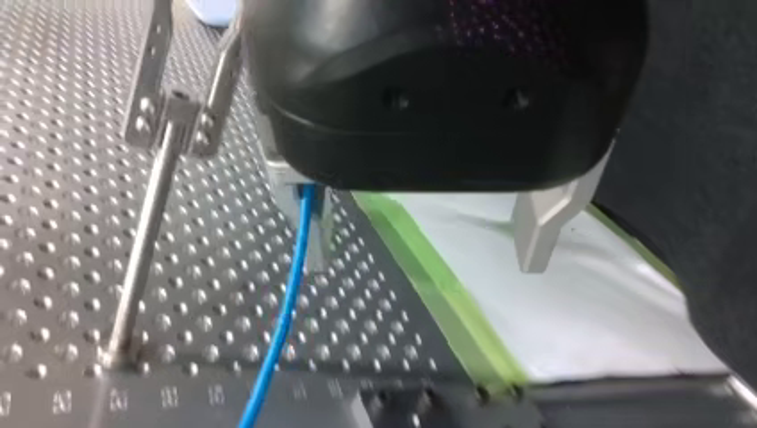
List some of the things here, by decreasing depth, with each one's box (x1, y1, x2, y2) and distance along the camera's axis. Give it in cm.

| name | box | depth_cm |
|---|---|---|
| green tape | [586, 205, 680, 289] | 72.8 |
| white paper sheet | [389, 194, 725, 382] | 50.2 |
| green tape | [354, 193, 527, 394] | 35.1 |
| metal rod | [100, 121, 184, 367] | 23.4 |

